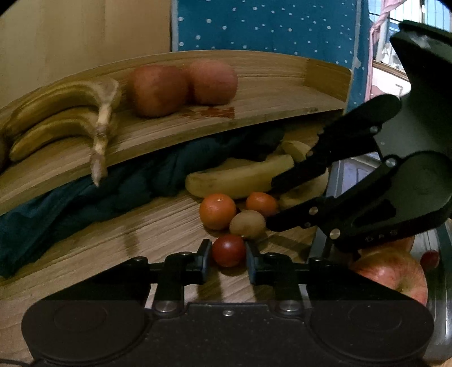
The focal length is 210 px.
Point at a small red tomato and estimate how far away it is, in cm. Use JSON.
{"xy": [228, 249], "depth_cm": 14.6}
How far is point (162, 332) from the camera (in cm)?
4.6
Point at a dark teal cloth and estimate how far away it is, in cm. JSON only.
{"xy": [113, 186], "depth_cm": 17.5}
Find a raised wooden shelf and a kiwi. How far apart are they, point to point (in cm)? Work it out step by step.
Raised wooden shelf: at (268, 112), depth ≈ 24.6 cm
Kiwi: at (247, 224), depth ≈ 16.3 cm
Difference in the image plane ≈ 12.9 cm
Depth difference = 24.6 - 16.3 = 8.3 cm
Straight-line distance = √(difference in the image plane² + depth difference²) = √(12.9² + 8.3²) = 15.3 cm
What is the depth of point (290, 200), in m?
0.195
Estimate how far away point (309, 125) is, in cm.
38.2
